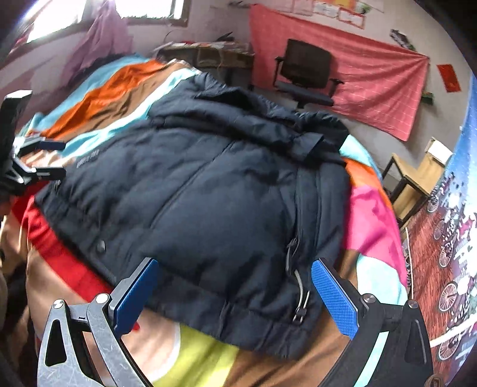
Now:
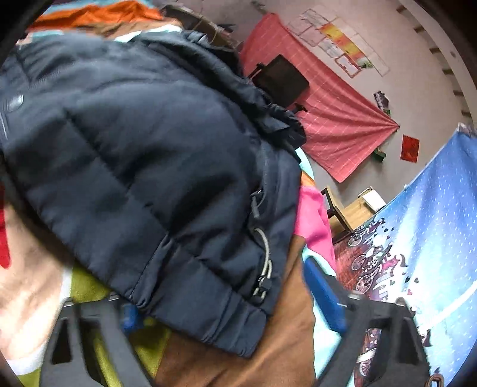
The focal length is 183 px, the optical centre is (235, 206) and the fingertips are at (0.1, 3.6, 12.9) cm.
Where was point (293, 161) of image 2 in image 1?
[335, 172]
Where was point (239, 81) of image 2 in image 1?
[256, 122]
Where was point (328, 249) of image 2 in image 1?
[386, 248]
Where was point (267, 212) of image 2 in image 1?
[306, 252]
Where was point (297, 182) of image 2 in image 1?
[342, 195]
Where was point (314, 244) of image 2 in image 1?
[370, 249]
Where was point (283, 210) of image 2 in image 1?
[325, 239]
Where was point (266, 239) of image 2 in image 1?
[300, 280]
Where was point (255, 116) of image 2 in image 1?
[285, 150]
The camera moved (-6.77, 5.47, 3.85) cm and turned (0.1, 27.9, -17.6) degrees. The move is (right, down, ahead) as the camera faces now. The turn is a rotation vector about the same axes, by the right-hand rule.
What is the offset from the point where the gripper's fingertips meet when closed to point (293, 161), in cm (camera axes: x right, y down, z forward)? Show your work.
In image 1: (335, 172)
Lens distortion: too large to triangulate
Depth: about 31.7 cm
Right of the camera: about 10.5 cm
Down from the camera: about -8.2 cm
Offset = (right, down, depth) - fingertips = (10.5, -8.2, 31.7) - (0.1, 3.6, 12.9) = (10.4, -11.8, 18.8) cm
Would closing now pinch that exact spot? no
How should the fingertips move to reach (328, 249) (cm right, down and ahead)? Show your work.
In image 1: (386, 248)
Lens distortion: too large to triangulate
Depth: about 28.2 cm
Right of the camera: about 16.1 cm
Down from the camera: about 7.6 cm
Offset = (right, down, depth) - fingertips = (16.1, 7.6, 28.2) - (0.1, 3.6, 12.9) = (16.0, 4.0, 15.3) cm
Would closing now pinch that exact spot? no
